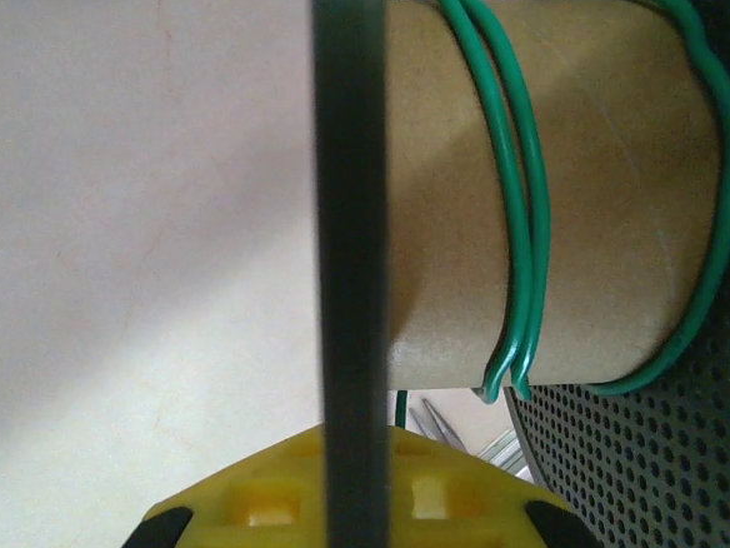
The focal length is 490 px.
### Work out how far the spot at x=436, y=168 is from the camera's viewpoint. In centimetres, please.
Approximately 7.8cm.

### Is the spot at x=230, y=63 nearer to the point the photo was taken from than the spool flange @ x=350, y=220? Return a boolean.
false

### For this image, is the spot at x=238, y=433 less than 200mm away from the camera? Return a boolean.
false

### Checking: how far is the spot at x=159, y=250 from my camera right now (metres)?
Approximately 0.294m.

